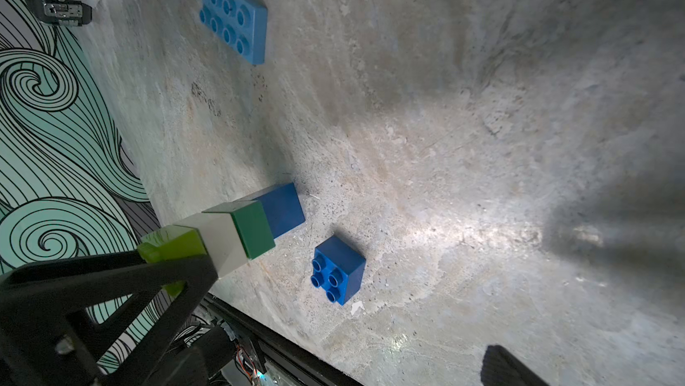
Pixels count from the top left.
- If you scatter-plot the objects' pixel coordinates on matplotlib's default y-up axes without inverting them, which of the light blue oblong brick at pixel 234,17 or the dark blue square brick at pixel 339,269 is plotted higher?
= the dark blue square brick
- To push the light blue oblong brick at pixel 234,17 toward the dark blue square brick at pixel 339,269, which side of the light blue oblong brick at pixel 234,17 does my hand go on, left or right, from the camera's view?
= left
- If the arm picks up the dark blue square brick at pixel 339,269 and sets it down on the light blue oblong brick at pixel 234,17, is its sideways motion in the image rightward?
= no
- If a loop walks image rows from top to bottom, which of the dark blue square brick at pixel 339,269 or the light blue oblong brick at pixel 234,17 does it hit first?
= the light blue oblong brick
